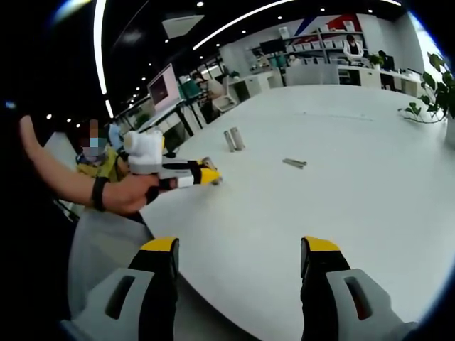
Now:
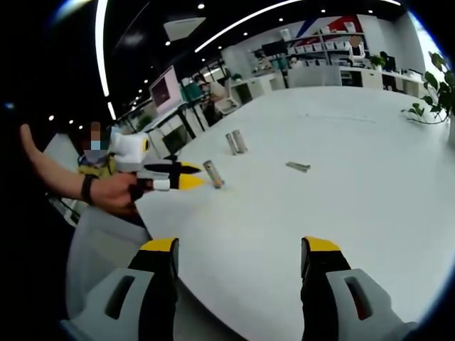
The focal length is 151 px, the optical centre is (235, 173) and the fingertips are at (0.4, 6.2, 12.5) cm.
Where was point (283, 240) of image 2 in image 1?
[282, 239]
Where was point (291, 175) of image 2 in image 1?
[288, 172]
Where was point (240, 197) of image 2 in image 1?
[238, 194]
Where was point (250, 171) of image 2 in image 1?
[248, 168]
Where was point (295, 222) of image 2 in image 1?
[292, 221]
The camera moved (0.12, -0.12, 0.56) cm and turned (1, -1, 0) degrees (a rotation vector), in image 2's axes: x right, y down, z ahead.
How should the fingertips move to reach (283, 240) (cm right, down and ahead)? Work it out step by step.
Same point in image 1: (282, 239)
Lens distortion: too large to triangulate
Depth by eye: about 18.5 cm
Right of the camera: about 6.6 cm
Down from the camera: about 9.2 cm
From the fingertips = (right, down, depth) - fingertips = (6.6, 9.2, 18.5) - (0.4, 6.2, 12.5) = (6.2, 3.0, 6.0) cm
Is that point where the fingertips would close? no
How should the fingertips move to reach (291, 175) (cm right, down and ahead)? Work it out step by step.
Same point in image 1: (288, 172)
Lens distortion: small
Without the rotation = (288, 172) rotated by (-1, 1, 0) degrees = (291, 175)
Shift in x = 291 - 291 = 0 px, too small to triangulate
Depth by eye: about 27.8 cm
Right of the camera: about 10.9 cm
Down from the camera: about 0.4 cm
From the fingertips = (right, down, depth) - fingertips = (10.9, 0.4, 27.8) - (0.4, 6.2, 12.5) = (10.5, -5.8, 15.3) cm
Is that point where the fingertips would close? no
